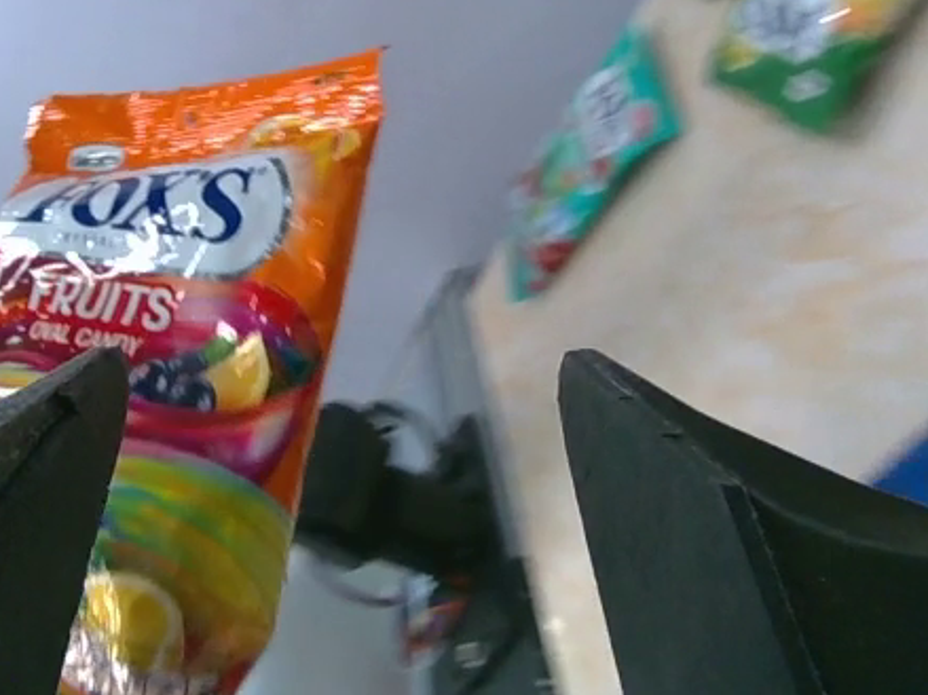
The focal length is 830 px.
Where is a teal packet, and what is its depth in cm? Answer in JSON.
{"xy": [622, 117], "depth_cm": 54.9}
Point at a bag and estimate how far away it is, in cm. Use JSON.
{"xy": [176, 231], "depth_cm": 21.6}
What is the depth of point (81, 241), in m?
0.22
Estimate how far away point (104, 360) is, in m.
0.13
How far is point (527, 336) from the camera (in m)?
0.60
